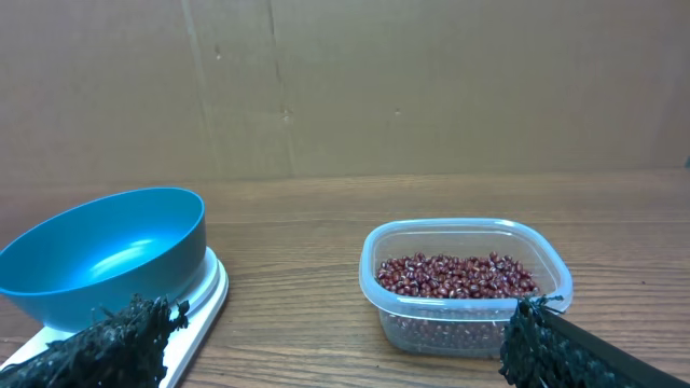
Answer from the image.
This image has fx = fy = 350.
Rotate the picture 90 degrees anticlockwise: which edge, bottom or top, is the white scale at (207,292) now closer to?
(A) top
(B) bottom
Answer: B
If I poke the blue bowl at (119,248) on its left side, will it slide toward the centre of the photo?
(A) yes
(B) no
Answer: A
